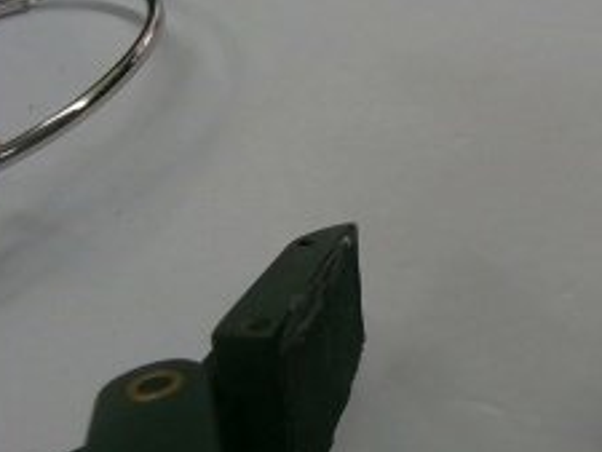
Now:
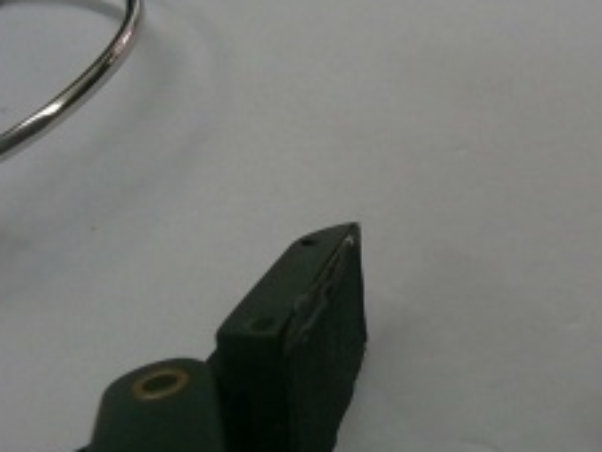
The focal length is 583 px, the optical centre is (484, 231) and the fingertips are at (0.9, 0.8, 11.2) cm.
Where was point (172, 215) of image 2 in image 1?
[192, 201]
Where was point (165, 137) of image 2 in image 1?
[184, 130]
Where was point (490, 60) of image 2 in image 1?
[486, 59]
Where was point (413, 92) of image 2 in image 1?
[414, 88]
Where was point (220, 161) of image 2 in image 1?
[236, 152]
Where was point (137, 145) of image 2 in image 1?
[158, 138]
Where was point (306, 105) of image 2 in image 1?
[314, 100]
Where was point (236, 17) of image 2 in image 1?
[249, 20]
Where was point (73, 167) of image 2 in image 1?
[99, 158]
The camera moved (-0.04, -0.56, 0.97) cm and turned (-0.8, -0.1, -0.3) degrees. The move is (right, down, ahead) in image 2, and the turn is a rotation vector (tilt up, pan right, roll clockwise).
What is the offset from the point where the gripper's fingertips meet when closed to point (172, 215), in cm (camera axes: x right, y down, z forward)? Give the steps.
Match in image 1: (192, 201)
Lens distortion: small
Without the rotation = (192, 201) rotated by (0.8, 0.1, 0.3) degrees = (193, 191)
Disparity in y = 191 - 215 = -24 px
Pixels from centre = 191 - 231 = -40 px
Depth = (focal length × move down - pixels from centre × move ahead) / disparity = (583 × (-0.56) - (-40) × 0.97) / (-24) = (-326.48 - (-38.8)) / (-24) = -287.68 / (-24) = 12.0 cm
Right of the camera = (x - centre x) × depth / focal length = (172 - 484) × 12.0 / 583 = -6.4 cm
Down from the camera = (y - centre y) × depth / focal length = (215 - 231) × 12.0 / 583 = -0.3 cm
Offset = (right, down, depth) - fingertips = (-6.4, -0.3, 12.0) - (0.9, 0.8, 11.2) = (-7.3, -1.1, 0.8) cm
Is that point where the fingertips would close? no
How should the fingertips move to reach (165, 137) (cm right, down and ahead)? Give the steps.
Match in image 1: (184, 130)
Lens distortion: small
Without the rotation = (184, 130) rotated by (0.8, 0.1, 0.3) degrees = (185, 120)
Disparity in x = 185 - 165 = 20 px
Pixels from centre = 185 - 484 = -299 px
Depth = (focal length × move right - pixels from centre × move ahead) / disparity = (583 × (-0.04) - (-299) × 0.97) / 20 = (-23.32 - (-290.03)) / 20 = 266.71 / 20 = 13.3 cm
Right of the camera = (x - centre x) × depth / focal length = (165 - 484) × 13.3 / 583 = -7.3 cm
Down from the camera = (y - centre y) × depth / focal length = (137 - 231) × 13.3 / 583 = -2.1 cm
Offset = (right, down, depth) - fingertips = (-7.3, -2.1, 13.3) - (0.9, 0.8, 11.2) = (-8.2, -2.9, 2.1) cm
Is that point where the fingertips would close? no
